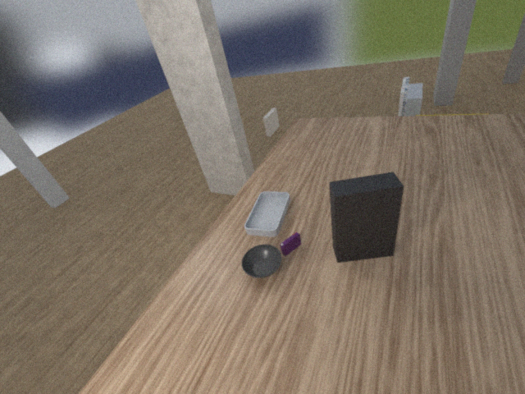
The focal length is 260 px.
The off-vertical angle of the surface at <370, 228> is 0°.
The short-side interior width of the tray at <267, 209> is 9.7 cm.
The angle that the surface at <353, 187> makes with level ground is 0°.
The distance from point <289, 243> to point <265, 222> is 14.7 cm.
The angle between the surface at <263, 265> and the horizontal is 0°.
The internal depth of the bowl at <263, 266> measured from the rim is 2.8 cm.
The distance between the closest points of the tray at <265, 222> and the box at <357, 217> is 15.8 cm.
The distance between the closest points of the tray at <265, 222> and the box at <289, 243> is 6.3 cm.
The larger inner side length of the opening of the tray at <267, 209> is 17.3 cm.
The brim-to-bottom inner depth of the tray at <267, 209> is 2.2 cm.
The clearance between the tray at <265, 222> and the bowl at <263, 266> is 5.5 cm.
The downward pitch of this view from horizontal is 36°.
